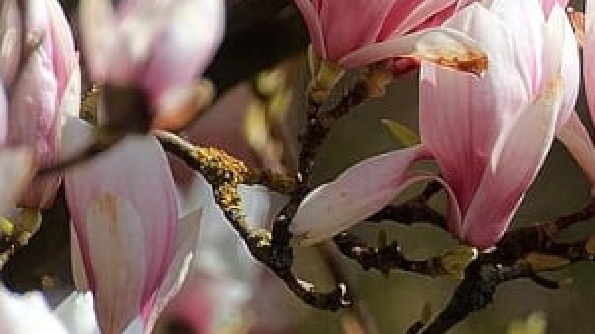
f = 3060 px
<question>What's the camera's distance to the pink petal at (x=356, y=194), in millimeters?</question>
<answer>approx. 1133 millimetres</answer>
